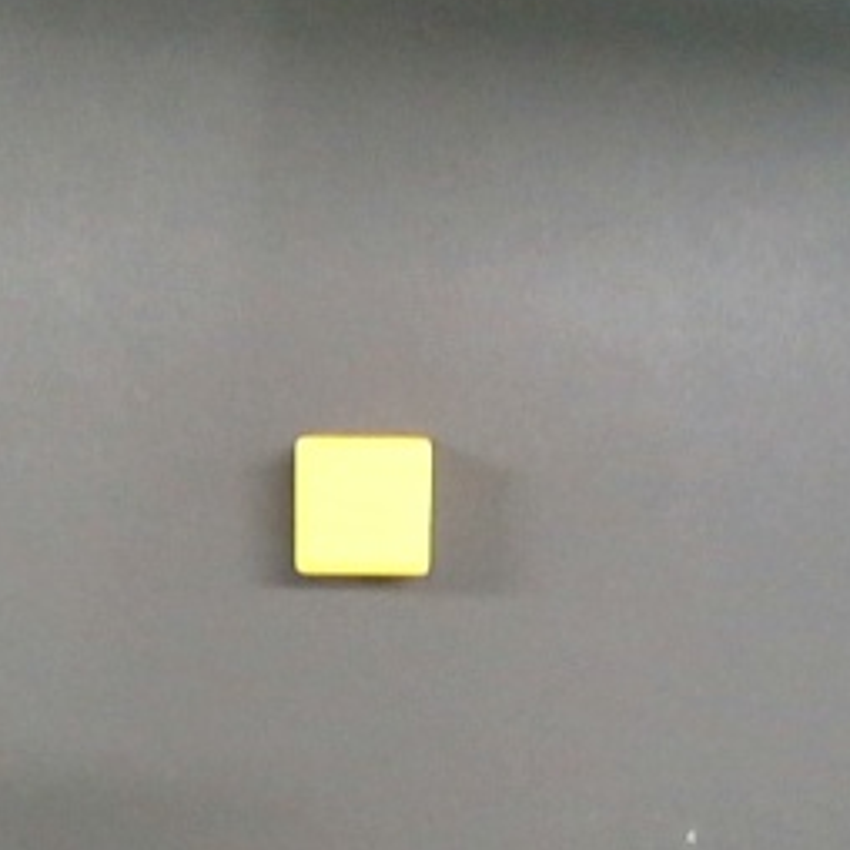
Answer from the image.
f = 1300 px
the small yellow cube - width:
0.049 m
